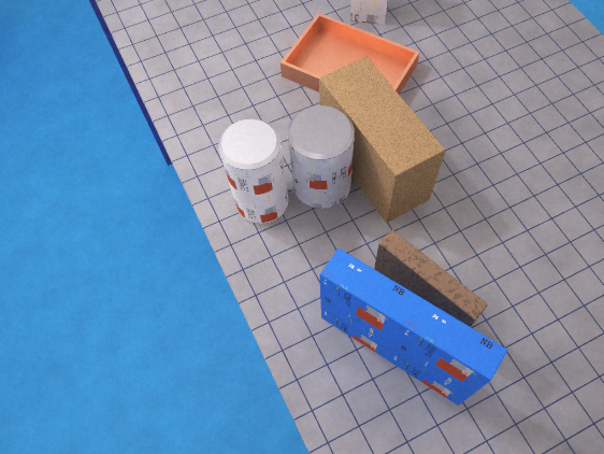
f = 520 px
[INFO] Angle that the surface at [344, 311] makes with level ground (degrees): 90 deg
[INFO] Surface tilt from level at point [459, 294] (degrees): 0 deg
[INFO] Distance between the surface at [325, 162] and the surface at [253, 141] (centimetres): 8.0 cm
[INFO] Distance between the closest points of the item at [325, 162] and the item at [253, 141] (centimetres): 0.9 cm
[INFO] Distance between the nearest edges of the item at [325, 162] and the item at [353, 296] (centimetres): 11.7 cm
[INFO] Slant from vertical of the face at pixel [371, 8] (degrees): 0 deg
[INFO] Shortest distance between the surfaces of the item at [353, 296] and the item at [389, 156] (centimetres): 11.5 cm
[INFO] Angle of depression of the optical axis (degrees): 61 deg
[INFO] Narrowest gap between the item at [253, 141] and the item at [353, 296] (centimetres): 12.5 cm
